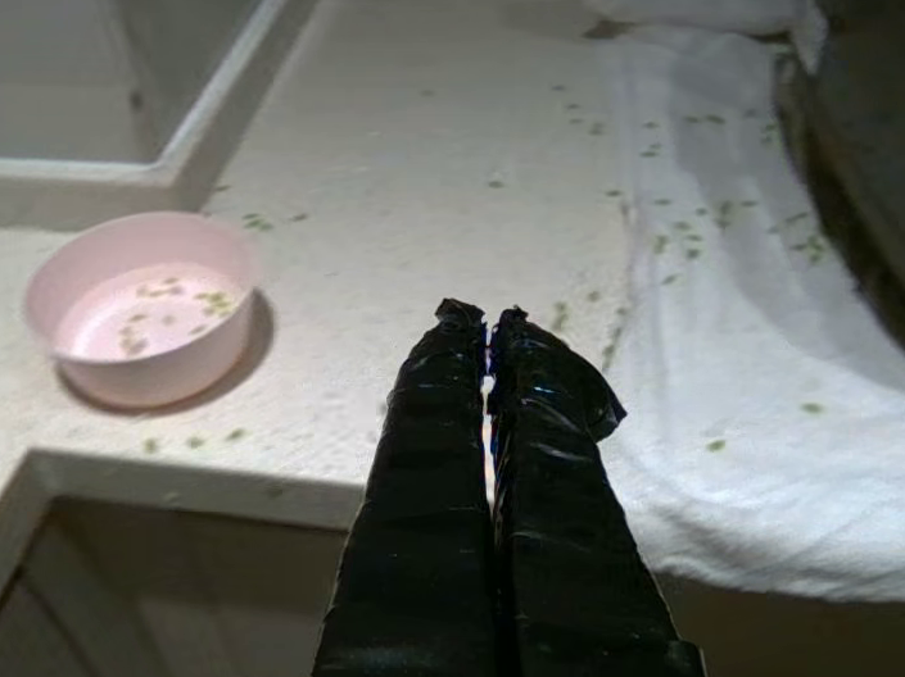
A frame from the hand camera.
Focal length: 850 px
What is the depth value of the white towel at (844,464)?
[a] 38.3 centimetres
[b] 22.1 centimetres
[a] 38.3 centimetres
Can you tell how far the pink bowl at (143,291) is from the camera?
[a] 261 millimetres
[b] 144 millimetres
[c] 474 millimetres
[c] 474 millimetres
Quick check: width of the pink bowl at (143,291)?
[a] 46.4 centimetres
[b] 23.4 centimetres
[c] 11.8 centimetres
[c] 11.8 centimetres
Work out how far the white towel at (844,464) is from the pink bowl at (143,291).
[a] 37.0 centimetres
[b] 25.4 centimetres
[a] 37.0 centimetres
